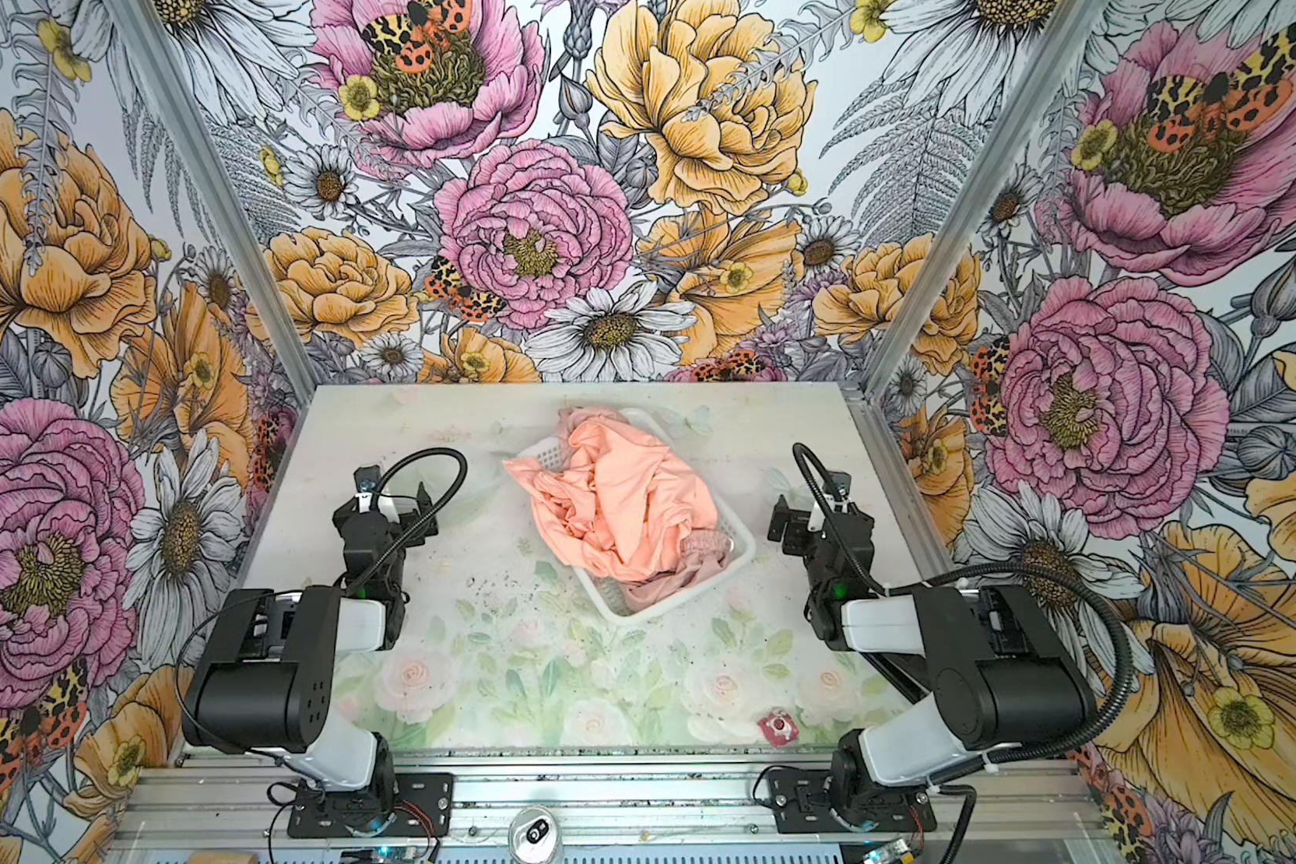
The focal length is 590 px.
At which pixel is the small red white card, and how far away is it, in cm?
(778, 728), 76.4 cm
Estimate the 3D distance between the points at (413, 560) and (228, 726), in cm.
53.4
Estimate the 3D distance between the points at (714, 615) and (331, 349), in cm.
89.4
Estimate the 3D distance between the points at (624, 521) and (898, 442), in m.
0.680
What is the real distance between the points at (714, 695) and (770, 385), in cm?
68.0
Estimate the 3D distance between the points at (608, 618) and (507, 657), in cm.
18.0
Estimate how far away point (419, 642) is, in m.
0.893
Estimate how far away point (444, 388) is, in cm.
124.0
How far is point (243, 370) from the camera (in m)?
1.035
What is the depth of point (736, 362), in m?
1.246
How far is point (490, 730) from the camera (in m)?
0.819
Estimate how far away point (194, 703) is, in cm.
45.1
